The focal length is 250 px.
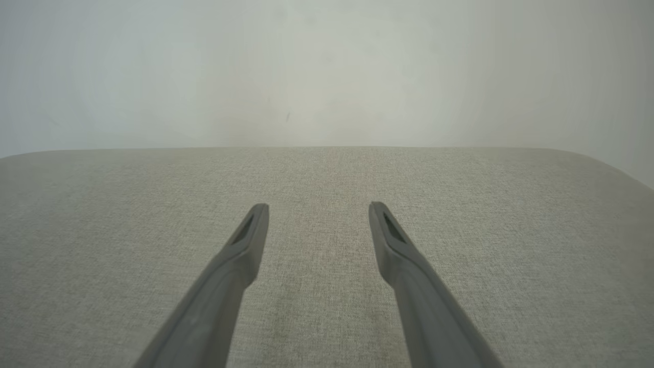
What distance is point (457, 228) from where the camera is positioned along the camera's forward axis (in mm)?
205

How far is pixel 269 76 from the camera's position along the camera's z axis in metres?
0.47

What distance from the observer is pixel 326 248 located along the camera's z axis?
0.19 metres

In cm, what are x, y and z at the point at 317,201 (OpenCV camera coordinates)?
(-1.0, -0.2, 23.8)

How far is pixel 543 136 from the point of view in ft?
1.57

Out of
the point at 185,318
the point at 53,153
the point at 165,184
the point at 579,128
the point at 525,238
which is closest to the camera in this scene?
the point at 185,318

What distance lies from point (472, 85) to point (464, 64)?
0.04 m

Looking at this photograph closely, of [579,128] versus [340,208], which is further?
[579,128]

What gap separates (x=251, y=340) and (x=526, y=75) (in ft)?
1.89

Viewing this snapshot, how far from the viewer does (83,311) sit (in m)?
0.15

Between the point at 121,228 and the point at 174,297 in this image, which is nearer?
the point at 174,297

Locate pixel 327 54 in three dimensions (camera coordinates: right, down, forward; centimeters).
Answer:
(-0.1, -26.6, 44.2)

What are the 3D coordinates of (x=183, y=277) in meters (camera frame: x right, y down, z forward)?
(-0.101, 0.052, 0.172)

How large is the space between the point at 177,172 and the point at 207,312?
0.958 feet

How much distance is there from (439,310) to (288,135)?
510 millimetres

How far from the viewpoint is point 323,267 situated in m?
0.18

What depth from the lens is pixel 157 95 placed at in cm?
50.7

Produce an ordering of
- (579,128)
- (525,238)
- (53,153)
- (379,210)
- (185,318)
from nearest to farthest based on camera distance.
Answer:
(185,318) < (379,210) < (525,238) < (53,153) < (579,128)

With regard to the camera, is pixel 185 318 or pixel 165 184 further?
pixel 165 184

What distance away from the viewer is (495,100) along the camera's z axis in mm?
455

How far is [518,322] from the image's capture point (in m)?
0.14

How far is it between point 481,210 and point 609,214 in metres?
0.12

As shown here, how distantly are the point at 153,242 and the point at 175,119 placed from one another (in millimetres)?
437
